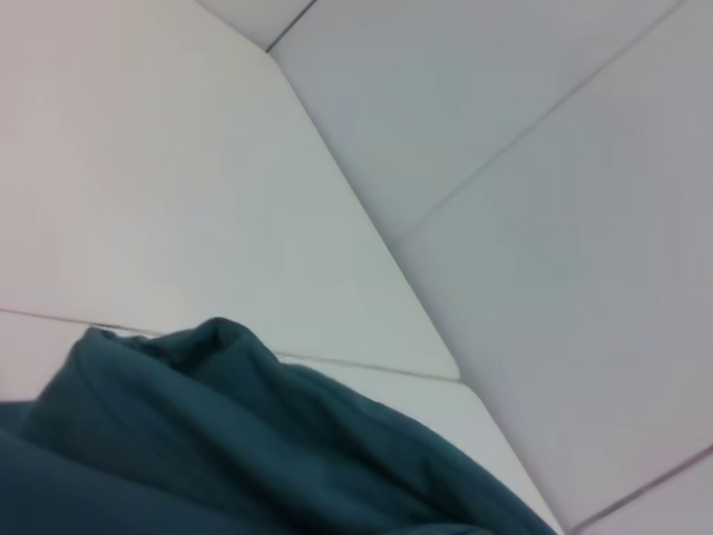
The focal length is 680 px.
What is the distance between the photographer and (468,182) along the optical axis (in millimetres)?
784

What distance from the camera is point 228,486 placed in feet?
1.04

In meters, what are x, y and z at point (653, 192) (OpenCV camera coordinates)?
(0.296, -0.078, 0.667)

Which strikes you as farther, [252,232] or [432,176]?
[432,176]

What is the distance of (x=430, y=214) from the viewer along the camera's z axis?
31.79 inches

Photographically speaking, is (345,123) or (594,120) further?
(345,123)

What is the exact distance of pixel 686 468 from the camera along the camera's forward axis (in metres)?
0.62

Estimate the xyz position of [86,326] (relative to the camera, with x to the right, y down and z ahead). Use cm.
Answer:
(-13.4, 2.7, 34.9)

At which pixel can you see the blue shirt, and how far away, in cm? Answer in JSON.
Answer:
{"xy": [224, 447], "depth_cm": 31.9}

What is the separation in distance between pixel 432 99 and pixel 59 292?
58.0 cm

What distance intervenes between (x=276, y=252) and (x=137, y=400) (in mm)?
282

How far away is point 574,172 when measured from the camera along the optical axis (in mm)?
714

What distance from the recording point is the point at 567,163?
0.72 meters

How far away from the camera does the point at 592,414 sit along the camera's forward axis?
2.197ft

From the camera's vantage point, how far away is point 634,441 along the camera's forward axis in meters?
0.64

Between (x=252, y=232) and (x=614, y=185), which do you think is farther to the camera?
(x=614, y=185)

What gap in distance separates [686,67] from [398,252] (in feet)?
1.18

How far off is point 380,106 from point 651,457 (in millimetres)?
509
